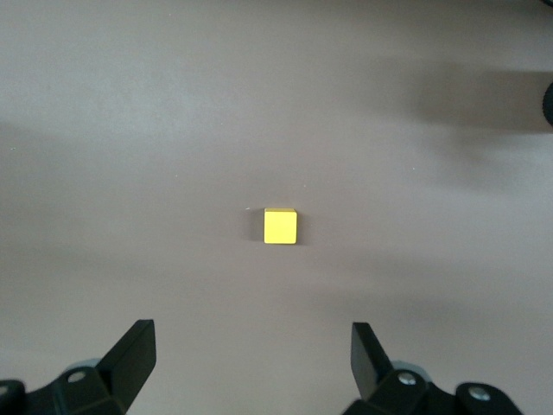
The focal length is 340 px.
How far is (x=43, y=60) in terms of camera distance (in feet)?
1.775

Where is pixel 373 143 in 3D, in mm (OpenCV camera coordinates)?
(156, -106, 548)

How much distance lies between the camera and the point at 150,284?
581 mm

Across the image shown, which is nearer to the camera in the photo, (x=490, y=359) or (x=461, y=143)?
(x=461, y=143)

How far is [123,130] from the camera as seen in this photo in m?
0.552

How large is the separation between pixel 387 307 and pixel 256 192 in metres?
0.302

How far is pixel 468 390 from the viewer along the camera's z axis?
0.330 ft

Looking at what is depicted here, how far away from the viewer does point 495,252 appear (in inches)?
22.22

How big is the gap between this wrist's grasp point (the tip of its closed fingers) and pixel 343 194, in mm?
420

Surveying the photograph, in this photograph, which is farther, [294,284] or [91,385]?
[294,284]

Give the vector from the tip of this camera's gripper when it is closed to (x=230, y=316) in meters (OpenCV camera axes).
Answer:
(-0.074, 0.129, 0.421)

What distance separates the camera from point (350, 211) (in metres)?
0.561

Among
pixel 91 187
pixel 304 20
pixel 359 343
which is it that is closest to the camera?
pixel 359 343

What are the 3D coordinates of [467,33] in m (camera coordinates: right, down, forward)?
(0.301, -0.279, 0.526)

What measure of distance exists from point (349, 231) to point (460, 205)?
19.0 cm

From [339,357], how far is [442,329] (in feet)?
0.616

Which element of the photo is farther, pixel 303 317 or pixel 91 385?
pixel 303 317

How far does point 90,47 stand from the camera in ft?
1.765

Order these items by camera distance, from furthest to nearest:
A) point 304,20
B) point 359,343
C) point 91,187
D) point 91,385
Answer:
1. point 91,187
2. point 304,20
3. point 359,343
4. point 91,385

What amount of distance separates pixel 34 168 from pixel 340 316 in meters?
0.581

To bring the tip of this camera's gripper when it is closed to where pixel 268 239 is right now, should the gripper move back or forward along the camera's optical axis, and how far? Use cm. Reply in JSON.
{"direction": "forward", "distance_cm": 35.8}

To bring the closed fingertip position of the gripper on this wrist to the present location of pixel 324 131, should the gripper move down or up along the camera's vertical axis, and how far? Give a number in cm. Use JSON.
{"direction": "up", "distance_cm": 18.6}

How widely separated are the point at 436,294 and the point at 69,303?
25.37 inches

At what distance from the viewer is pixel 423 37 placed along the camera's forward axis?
52.8 cm

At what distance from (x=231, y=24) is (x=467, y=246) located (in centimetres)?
53.5

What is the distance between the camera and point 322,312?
1.908ft

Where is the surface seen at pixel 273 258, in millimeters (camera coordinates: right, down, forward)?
(-9, 85, 572)
